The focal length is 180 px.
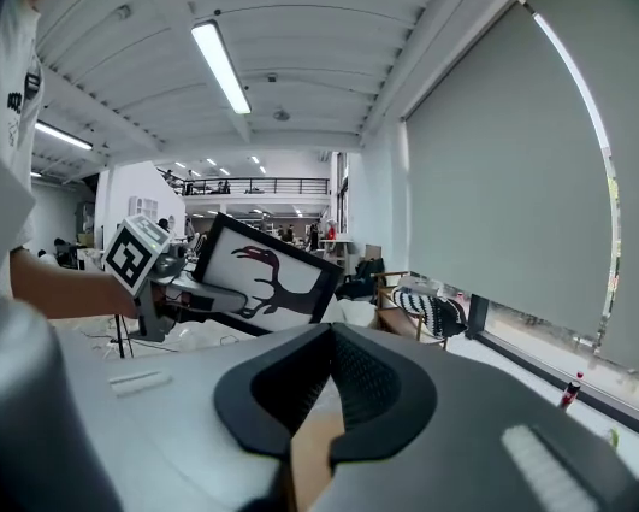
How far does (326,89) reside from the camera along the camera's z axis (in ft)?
5.56

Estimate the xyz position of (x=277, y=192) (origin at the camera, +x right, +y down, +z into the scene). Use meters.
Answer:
(-1.099, -1.619, 4.461)

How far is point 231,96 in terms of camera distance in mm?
1388

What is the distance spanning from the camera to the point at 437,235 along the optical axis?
1.41 m

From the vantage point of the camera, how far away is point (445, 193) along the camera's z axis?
4.107 feet

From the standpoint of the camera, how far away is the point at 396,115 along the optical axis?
1664mm

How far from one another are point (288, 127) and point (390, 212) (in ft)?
7.27

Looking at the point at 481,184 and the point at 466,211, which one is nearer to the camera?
the point at 481,184

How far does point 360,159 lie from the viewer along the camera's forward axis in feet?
9.74

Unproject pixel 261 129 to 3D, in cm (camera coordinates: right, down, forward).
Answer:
(-102.3, -211.2, 262.6)

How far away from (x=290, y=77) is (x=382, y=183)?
1.69 m

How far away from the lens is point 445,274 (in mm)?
1317

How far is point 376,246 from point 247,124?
2729 mm

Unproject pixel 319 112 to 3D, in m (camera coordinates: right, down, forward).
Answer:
(-0.037, -2.064, 2.185)

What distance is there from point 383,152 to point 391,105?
0.60 meters

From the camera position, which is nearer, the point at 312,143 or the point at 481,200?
the point at 481,200

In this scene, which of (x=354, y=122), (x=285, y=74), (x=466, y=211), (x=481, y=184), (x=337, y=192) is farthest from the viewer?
(x=337, y=192)

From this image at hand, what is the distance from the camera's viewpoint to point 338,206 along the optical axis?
13.875ft

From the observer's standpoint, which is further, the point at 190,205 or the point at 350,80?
the point at 190,205

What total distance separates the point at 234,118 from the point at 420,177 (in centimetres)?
251.2

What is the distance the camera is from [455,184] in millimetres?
1122

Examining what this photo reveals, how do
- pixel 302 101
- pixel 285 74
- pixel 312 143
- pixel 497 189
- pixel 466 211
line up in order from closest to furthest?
pixel 497 189
pixel 466 211
pixel 285 74
pixel 302 101
pixel 312 143

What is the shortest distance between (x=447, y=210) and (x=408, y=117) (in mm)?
1308
